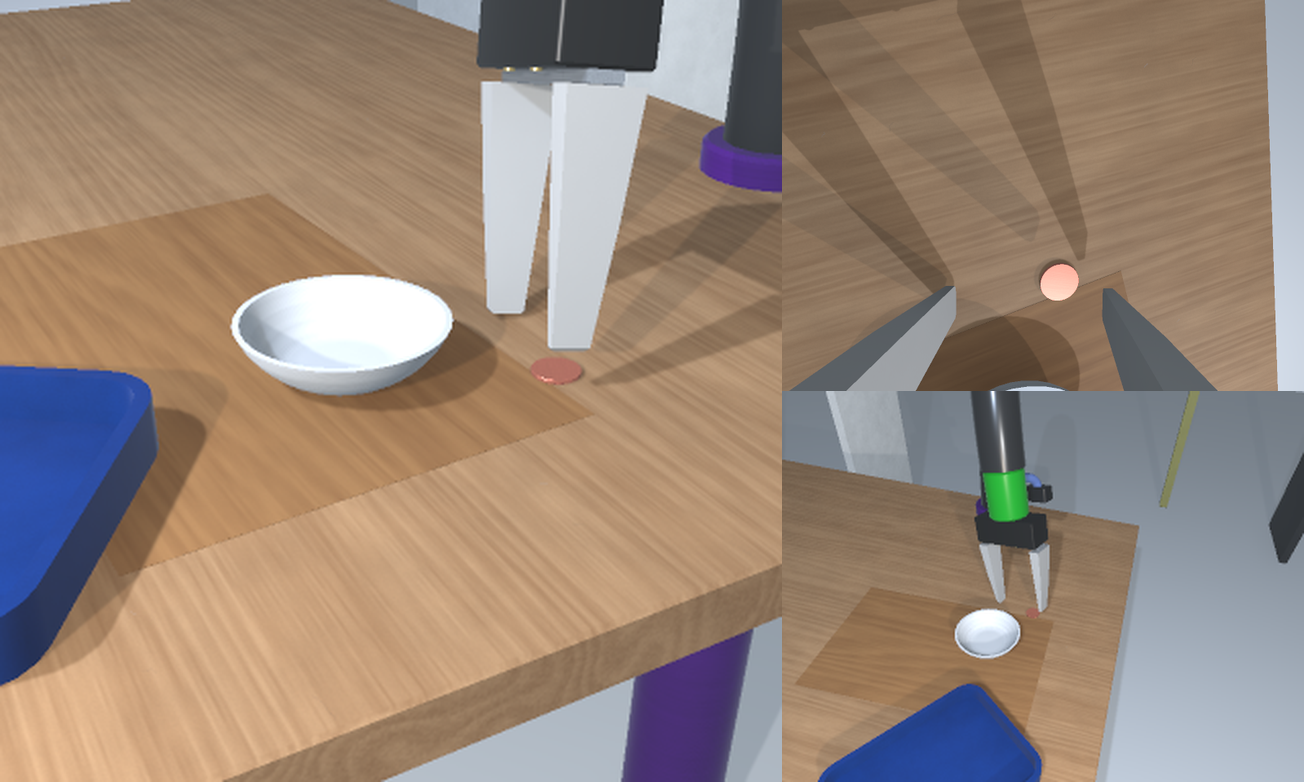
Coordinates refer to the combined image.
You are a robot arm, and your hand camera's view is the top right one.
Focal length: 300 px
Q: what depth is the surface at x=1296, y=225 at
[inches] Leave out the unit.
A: 42
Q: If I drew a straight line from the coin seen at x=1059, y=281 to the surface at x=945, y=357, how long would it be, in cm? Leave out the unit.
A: 8
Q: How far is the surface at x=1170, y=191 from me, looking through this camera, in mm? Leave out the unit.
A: 179
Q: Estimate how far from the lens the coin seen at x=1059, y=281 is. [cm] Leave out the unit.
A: 17
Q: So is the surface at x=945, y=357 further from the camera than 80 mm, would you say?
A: Yes.
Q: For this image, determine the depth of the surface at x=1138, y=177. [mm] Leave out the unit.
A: 172
